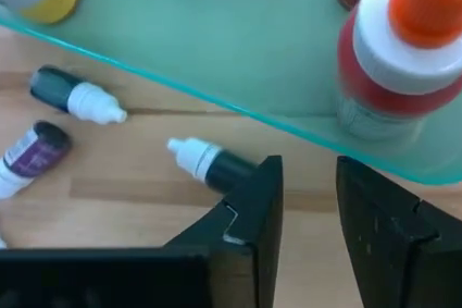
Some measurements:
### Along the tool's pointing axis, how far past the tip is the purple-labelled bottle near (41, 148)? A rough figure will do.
5 cm.

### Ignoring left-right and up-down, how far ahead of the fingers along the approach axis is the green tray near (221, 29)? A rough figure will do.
9 cm.

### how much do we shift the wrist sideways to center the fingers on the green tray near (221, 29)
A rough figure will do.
4 cm to the left.

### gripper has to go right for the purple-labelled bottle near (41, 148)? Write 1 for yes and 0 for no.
0

